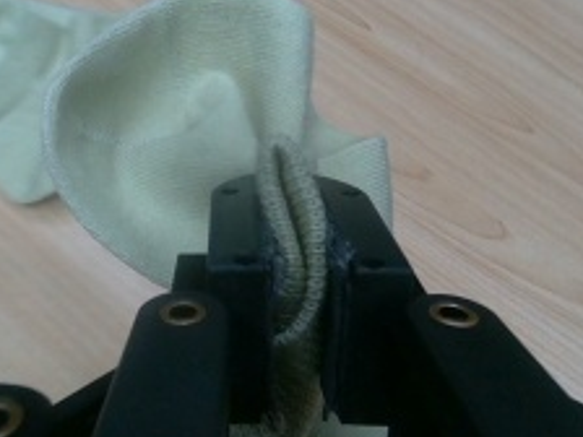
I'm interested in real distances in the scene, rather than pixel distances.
- distance from the spot at <508, 92> to the spot at <511, 66>?
- 0.019 m
- Is the spot at <368, 409> out past 0.04 m from the camera?
- yes
- How much is the distance from the spot at <503, 97> to the spot at <339, 45>?
- 0.090 m
- The spot at <331, 388> is how far from the camera?
- 0.085 m
- the depth at the spot at <511, 66>?
- 0.319 m
- Tell me the distance from the viewpoint to the spot at <503, 97>.
- 0.307 m
- Based on this photo, what's the distance between the spot at <71, 269> and the spot at <368, 409>?
- 0.167 m
- Relative to the camera, is the spot at <339, 45> nearer than the spot at <71, 269>?
- no
